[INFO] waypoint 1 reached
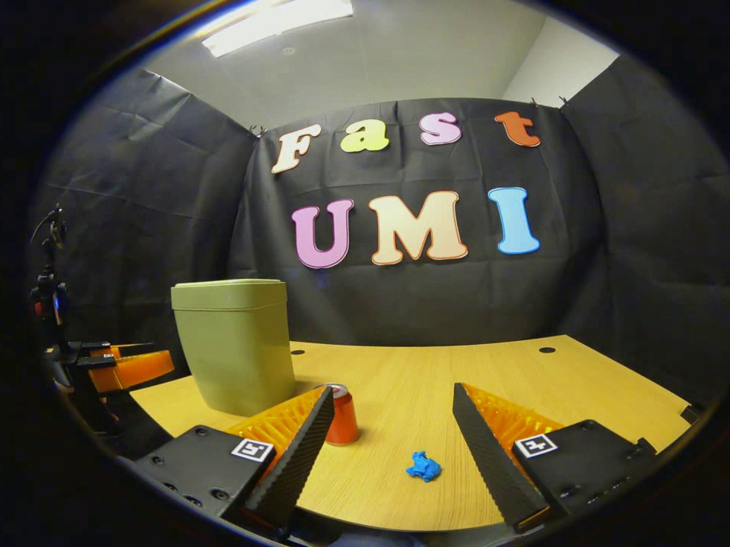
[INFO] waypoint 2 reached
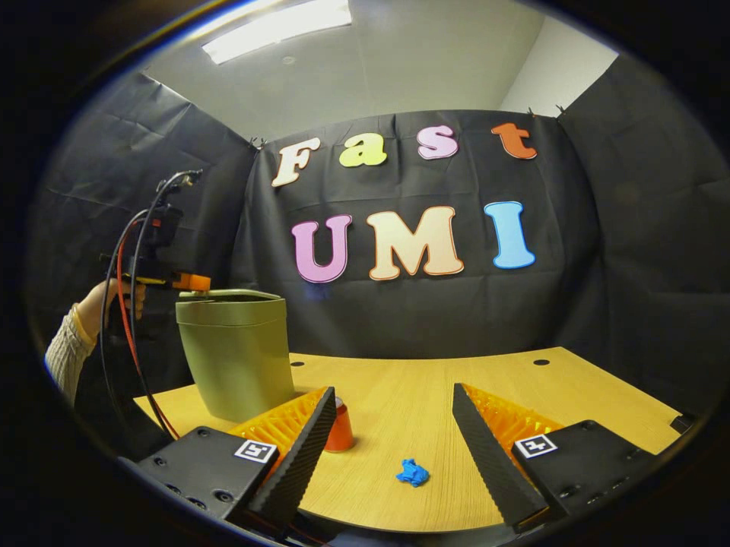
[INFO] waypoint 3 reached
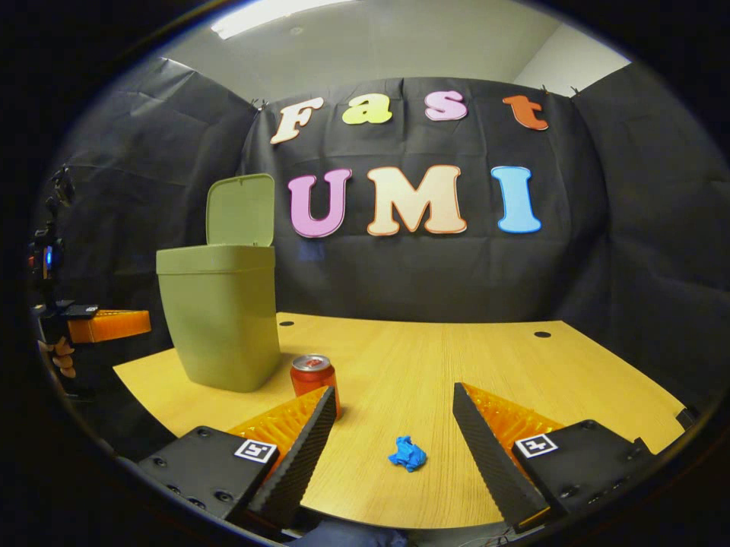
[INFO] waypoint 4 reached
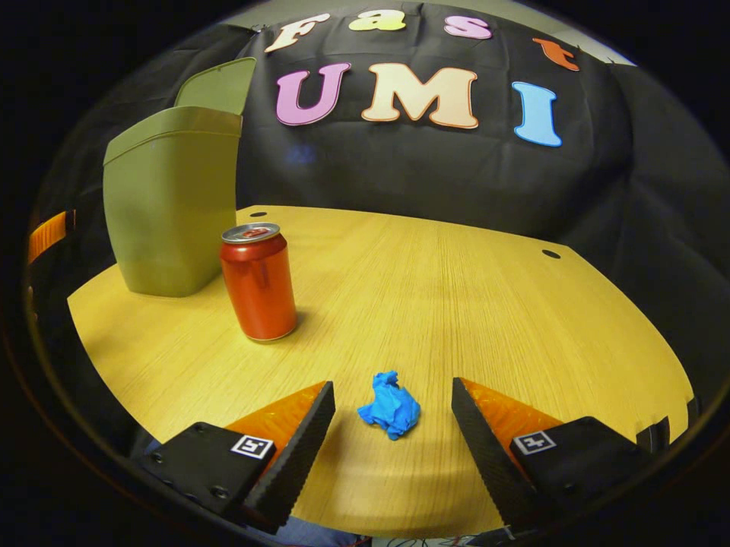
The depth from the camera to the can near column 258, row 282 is 0.190 meters.
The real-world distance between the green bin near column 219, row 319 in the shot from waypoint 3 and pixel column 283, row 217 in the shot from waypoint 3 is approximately 0.805 meters.
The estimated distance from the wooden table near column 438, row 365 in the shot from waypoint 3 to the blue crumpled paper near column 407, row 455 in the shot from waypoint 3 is 0.304 meters.
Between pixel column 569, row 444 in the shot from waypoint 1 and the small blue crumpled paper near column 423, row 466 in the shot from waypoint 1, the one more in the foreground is pixel column 569, row 444 in the shot from waypoint 1.
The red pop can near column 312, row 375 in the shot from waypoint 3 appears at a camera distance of 0.266 meters.
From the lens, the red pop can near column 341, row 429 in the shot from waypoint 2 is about 0.298 meters away.
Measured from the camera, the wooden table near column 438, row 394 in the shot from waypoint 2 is 0.522 meters away.
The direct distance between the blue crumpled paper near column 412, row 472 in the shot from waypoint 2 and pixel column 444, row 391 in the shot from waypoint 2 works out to 0.339 meters.
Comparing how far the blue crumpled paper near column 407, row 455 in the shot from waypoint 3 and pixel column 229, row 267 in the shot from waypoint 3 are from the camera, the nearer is the blue crumpled paper near column 407, row 455 in the shot from waypoint 3.
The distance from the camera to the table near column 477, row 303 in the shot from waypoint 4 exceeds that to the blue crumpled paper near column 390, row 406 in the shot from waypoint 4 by 0.163 meters.
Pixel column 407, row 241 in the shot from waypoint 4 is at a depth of 0.538 meters.
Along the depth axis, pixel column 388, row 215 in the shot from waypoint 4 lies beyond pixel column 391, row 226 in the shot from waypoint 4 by 0.142 meters.
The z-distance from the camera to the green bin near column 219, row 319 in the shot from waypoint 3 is 0.339 meters.
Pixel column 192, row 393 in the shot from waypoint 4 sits 0.151 meters from the camera.
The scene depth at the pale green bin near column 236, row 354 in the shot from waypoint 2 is 0.367 meters.
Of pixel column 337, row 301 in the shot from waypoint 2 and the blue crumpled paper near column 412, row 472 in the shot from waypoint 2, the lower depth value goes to the blue crumpled paper near column 412, row 472 in the shot from waypoint 2.
